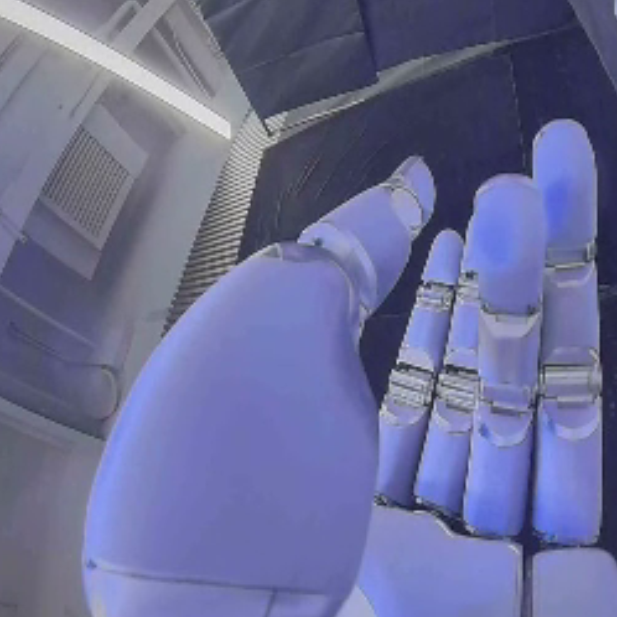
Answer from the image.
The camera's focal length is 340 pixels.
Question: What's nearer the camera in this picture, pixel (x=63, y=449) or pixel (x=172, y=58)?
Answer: pixel (x=63, y=449)

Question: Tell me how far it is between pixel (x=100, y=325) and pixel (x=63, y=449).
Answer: 49cm

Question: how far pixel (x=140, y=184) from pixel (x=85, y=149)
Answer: 33cm

